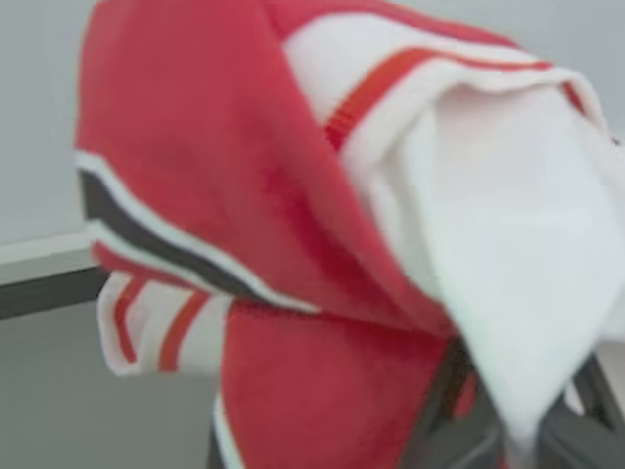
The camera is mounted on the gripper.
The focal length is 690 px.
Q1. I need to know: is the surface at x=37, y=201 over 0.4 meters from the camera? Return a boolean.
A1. True

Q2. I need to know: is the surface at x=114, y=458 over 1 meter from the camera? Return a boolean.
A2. False

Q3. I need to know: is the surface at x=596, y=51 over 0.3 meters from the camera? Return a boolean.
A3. True

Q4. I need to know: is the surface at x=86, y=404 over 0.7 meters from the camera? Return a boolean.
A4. False

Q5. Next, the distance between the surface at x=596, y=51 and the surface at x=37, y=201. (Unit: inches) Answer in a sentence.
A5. The distance separating the surface at x=596, y=51 and the surface at x=37, y=201 is roughly 15.9 inches.

